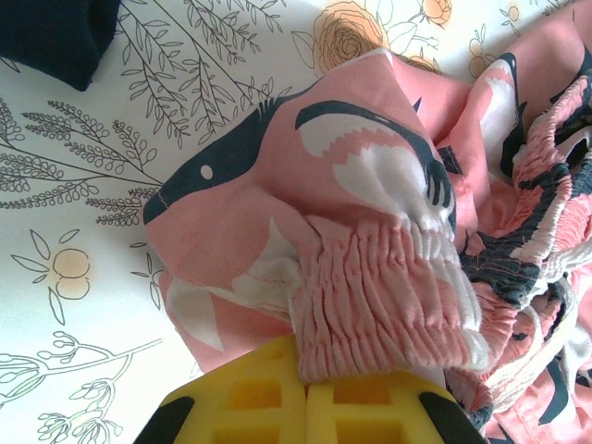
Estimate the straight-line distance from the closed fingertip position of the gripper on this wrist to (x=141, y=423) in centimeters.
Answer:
8.3

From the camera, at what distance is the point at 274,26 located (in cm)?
14.1

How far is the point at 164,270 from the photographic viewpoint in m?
0.131

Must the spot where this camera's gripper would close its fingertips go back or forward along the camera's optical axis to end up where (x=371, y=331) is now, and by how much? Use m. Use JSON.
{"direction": "back", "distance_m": 0.025}

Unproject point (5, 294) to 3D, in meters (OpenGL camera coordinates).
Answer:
(-0.092, -0.023, -0.112)

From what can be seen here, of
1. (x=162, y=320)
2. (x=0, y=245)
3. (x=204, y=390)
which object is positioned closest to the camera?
(x=204, y=390)

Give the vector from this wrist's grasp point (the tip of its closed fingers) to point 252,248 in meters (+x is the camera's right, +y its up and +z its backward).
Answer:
(-0.013, 0.028, 0.005)

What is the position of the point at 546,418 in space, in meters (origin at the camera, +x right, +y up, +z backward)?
(0.116, -0.092, -0.167)

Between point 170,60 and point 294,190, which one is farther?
point 170,60

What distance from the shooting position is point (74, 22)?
0.354 feet

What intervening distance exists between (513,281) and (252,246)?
0.096m

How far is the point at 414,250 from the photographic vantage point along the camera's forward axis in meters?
0.074

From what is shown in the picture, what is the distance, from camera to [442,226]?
3.16 inches

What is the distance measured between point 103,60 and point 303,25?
0.254 ft

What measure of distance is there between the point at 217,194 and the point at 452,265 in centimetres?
6.3

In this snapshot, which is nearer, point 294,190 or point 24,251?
point 294,190

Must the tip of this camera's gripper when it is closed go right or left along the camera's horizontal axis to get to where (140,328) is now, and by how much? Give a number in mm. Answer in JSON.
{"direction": "left", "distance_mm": 59}

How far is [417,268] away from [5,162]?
12.2 centimetres

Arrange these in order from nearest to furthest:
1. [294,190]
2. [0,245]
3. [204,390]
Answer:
[204,390], [294,190], [0,245]

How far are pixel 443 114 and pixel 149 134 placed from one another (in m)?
0.126

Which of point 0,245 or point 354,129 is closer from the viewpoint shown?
point 354,129

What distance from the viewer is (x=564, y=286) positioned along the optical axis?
0.148 m

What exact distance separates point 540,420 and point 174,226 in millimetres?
186

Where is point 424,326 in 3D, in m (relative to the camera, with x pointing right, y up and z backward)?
(0.024, -0.020, -0.068)

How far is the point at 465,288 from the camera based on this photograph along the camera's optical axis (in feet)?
0.240

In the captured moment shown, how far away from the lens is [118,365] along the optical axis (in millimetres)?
128

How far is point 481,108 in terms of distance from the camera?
16.7 centimetres
